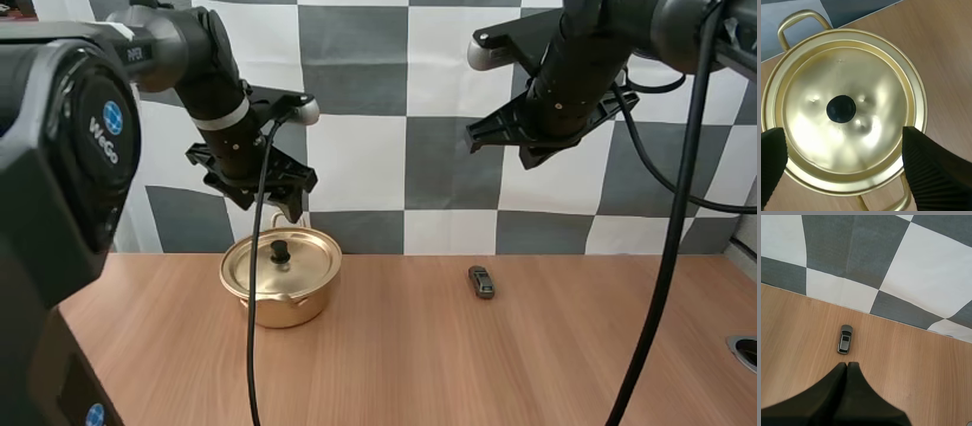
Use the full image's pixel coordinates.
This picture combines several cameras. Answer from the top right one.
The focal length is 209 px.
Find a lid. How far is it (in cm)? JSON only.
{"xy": [869, 88], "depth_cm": 22.1}
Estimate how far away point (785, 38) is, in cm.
21.7
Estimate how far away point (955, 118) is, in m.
0.285
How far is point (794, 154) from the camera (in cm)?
21.7
